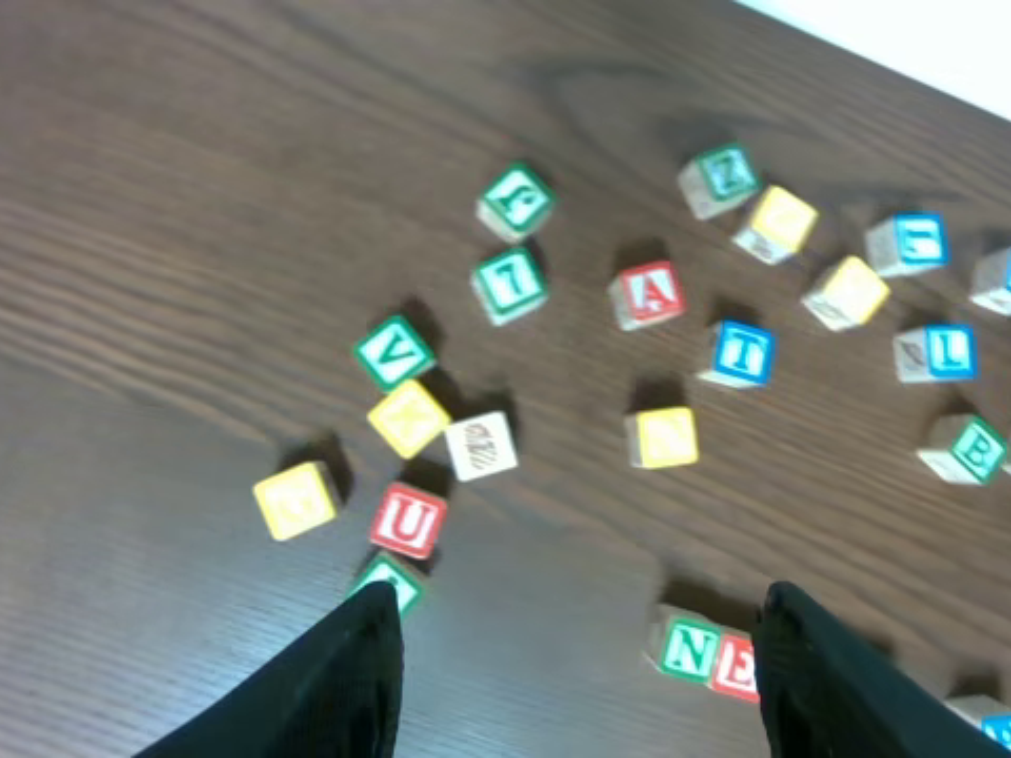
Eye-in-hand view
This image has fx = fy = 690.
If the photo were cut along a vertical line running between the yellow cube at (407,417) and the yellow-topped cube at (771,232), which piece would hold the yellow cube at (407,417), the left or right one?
left
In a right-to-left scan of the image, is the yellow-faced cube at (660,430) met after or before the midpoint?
before
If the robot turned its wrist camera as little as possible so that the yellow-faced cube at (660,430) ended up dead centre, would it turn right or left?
right
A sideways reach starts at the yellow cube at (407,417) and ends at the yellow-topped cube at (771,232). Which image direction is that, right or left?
right
